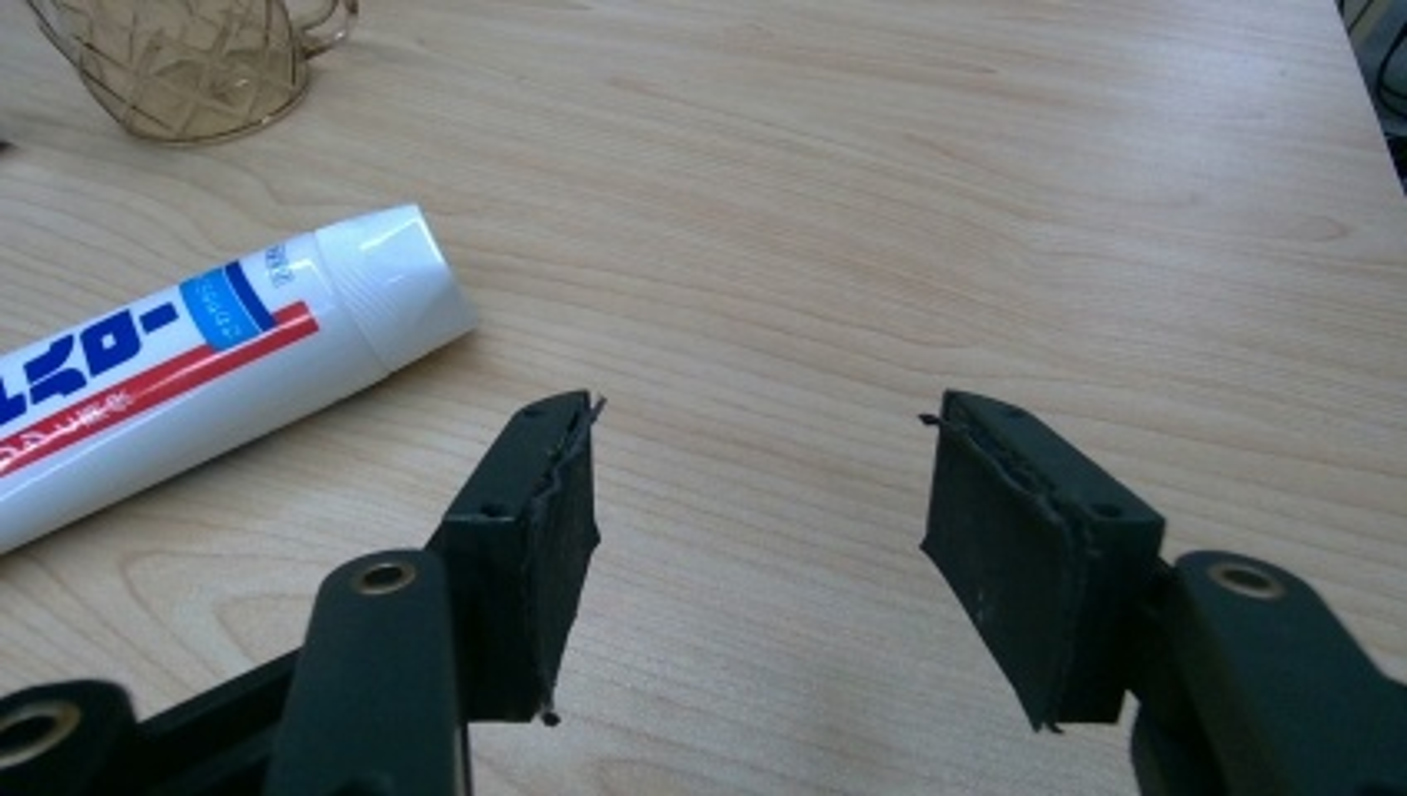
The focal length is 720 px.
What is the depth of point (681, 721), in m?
0.14
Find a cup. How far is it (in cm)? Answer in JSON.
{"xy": [194, 64], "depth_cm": 24.4}
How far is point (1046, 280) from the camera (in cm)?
21.4
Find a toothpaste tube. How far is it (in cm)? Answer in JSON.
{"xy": [204, 366], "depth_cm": 15.7}
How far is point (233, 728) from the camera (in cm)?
6.3
